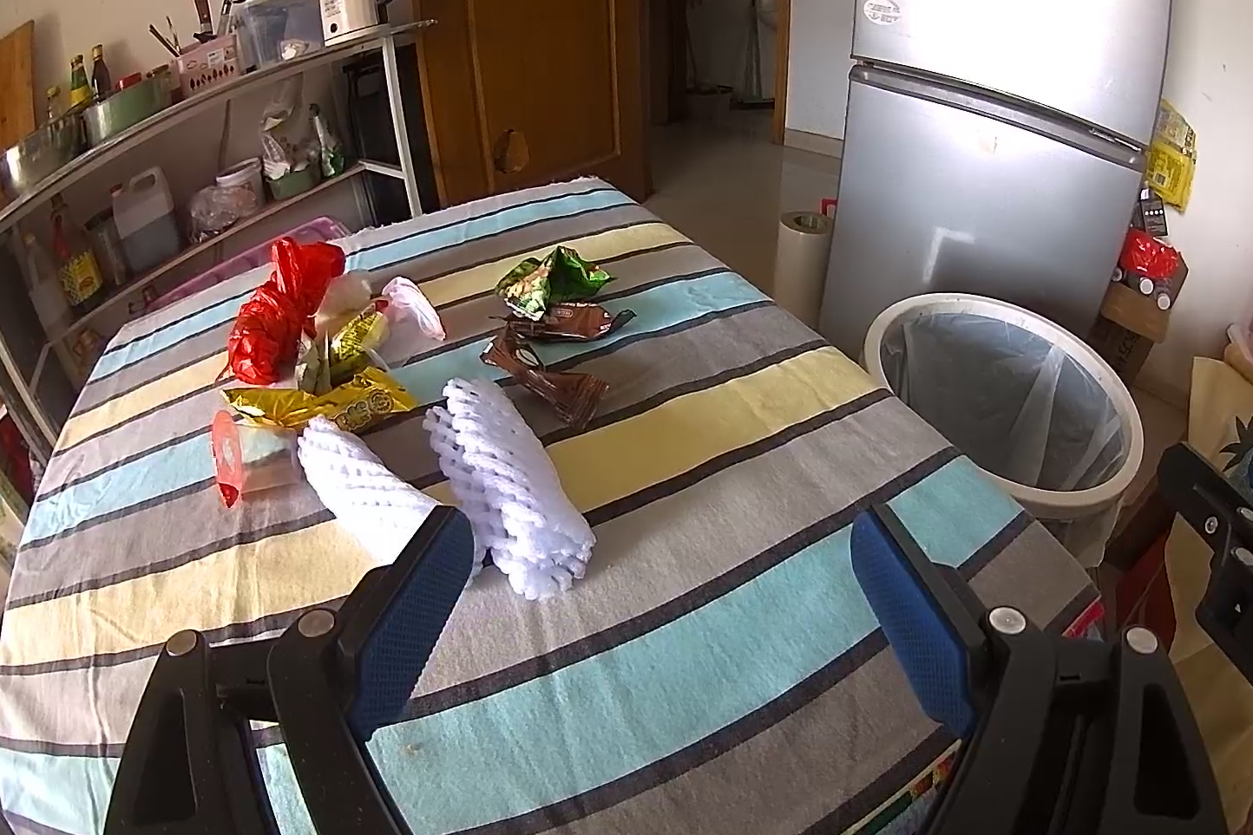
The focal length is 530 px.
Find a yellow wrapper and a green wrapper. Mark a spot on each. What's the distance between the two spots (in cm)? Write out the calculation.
Yellow wrapper: pixel (370, 397), depth ≈ 24.0 cm
Green wrapper: pixel (539, 283), depth ≈ 30.2 cm
Offset across the image ≈ 9.9 cm
Depth offset = 30.2 − 24.0 = 6.2 cm
Straight-line distance = √(offset across the image² + depth offset²) = √(9.9² + 6.2²) = 11.7 cm
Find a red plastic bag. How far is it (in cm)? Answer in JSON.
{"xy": [269, 326], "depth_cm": 26.9}
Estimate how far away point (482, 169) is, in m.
1.286
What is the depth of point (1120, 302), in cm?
78.1
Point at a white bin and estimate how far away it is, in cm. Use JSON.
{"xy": [1020, 397], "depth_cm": 42.5}
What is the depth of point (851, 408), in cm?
26.0
